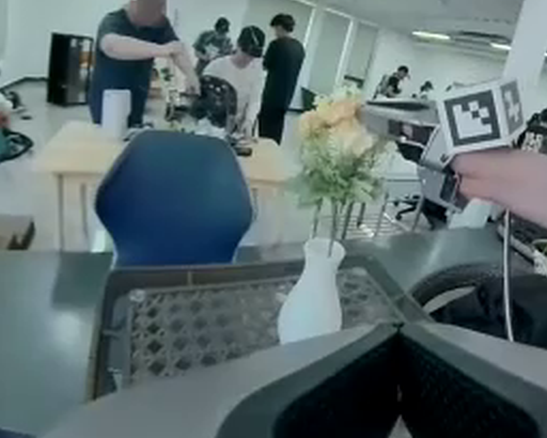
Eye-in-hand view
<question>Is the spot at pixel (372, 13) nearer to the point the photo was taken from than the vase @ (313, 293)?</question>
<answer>no</answer>
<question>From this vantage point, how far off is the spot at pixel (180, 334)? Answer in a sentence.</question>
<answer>The camera is 0.58 metres from the spot at pixel (180, 334).</answer>
